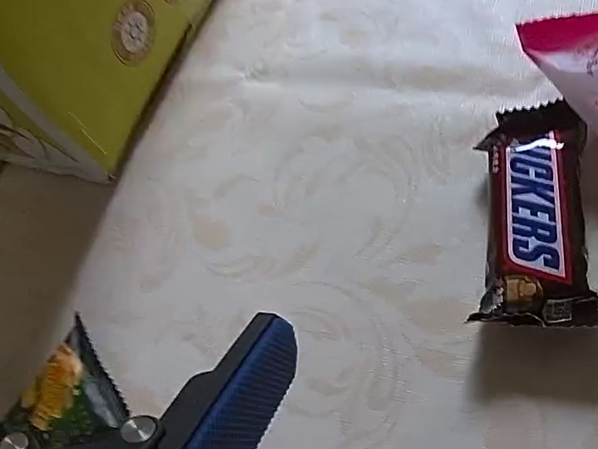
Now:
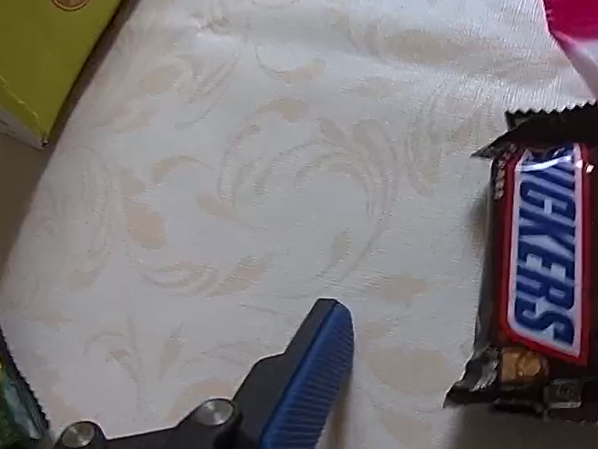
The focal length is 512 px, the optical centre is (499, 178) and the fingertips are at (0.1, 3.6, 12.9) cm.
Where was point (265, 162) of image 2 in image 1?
[311, 174]
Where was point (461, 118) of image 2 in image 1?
[464, 127]
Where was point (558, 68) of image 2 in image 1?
[537, 82]
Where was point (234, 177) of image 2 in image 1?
[286, 187]
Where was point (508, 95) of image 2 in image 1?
[499, 105]
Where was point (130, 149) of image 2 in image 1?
[192, 175]
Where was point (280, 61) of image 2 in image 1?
[316, 98]
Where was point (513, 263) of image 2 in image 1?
[509, 215]
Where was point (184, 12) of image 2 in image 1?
[228, 66]
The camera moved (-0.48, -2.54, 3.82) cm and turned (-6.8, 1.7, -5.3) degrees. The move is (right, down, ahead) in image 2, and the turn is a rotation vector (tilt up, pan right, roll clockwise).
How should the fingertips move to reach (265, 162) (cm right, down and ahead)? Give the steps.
In image 1: (311, 174)
Lens distortion: large, but it has little effect on this depth
Without the rotation = (311, 174) rotated by (6.8, -1.7, 5.3) degrees = (296, 94)
Parallax in y = 94 - 162 = -68 px
Pixels from centre = 94 - 178 = -84 px
Depth = (focal length * move down - pixels from centre * move ahead) / parallax = (512 * (-2.54) - (-84) * 3.82) / (-68) = (-1300.48 - (-320.88)) / (-68) = -979.6 / (-68) = 14.4 cm
Right of the camera: about -7.1 cm
Down from the camera: about -0.5 cm
From the fingertips = (right, down, depth) - fingertips = (-7.1, -0.5, 14.4) - (0.1, 3.6, 12.9) = (-7.2, -4.1, 1.5) cm
Between the fingers? no
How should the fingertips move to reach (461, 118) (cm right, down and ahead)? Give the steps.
In image 1: (464, 127)
Lens distortion: small
Without the rotation = (464, 127) rotated by (6.8, -1.7, 5.3) degrees = (456, 61)
Parallax in y = 61 - 118 = -57 px
Pixels from centre = 61 - 178 = -117 px
Depth = (focal length * move down - pixels from centre * move ahead) / parallax = (512 * (-2.54) - (-117) * 3.82) / (-57) = (-1300.48 - (-446.94)) / (-57) = -853.54 / (-57) = 15.0 cm
Right of the camera = (x - centre x) * depth / focal length = (461 - 499) * 15.0 / 512 = -1.1 cm
Down from the camera = (y - centre y) * depth / focal length = (118 - 178) * 15.0 / 512 = -1.8 cm
From the fingertips = (right, down, depth) - fingertips = (-1.1, -1.8, 15.0) - (0.1, 3.6, 12.9) = (-1.2, -5.4, 2.1) cm
Between the fingers? no
